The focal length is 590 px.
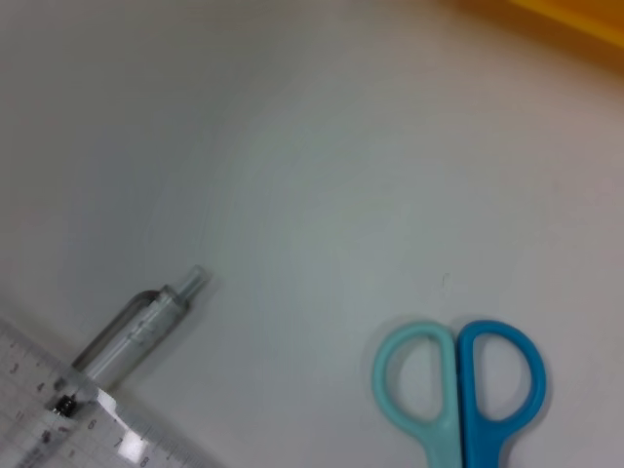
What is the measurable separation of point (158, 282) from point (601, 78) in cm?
16.4

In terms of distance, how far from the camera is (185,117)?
0.686 ft

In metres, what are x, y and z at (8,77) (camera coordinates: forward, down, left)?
(0.216, -0.057, 0.113)

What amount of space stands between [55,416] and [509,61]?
0.19 meters

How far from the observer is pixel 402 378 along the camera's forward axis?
18.8cm

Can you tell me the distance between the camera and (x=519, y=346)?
0.610 ft

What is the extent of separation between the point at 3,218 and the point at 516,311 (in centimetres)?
17.6

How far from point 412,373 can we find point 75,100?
151mm

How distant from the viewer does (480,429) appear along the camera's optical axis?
0.18 meters

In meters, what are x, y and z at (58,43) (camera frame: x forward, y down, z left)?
(0.218, -0.070, 0.095)

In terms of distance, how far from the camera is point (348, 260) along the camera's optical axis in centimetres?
19.6

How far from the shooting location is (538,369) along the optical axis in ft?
0.60

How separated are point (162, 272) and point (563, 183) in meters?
0.14

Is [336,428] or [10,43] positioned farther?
[10,43]

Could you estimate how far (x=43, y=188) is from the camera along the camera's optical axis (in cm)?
20.8

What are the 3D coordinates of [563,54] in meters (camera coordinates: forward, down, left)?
(0.204, -0.062, -0.084)

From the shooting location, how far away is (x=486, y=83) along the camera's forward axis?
8.03 inches

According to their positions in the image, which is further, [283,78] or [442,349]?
[283,78]

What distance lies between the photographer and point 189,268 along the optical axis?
0.653ft

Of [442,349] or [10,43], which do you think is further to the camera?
[10,43]

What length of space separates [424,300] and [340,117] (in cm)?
6.9
